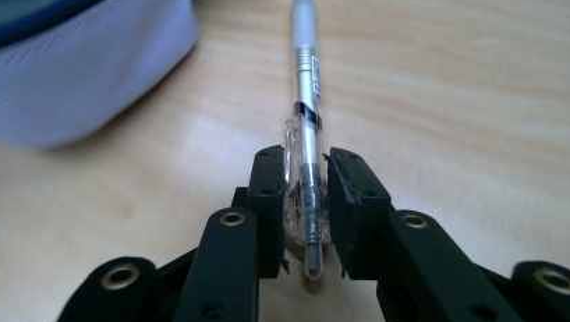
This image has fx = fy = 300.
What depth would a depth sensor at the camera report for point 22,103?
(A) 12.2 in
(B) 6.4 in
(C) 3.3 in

C

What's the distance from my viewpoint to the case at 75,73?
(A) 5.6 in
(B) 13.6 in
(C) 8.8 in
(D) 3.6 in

D

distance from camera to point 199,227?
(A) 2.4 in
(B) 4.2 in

B

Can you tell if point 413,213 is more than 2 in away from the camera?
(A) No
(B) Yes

B

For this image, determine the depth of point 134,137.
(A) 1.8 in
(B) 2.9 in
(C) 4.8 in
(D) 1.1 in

C

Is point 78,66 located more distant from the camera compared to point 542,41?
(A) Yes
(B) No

B

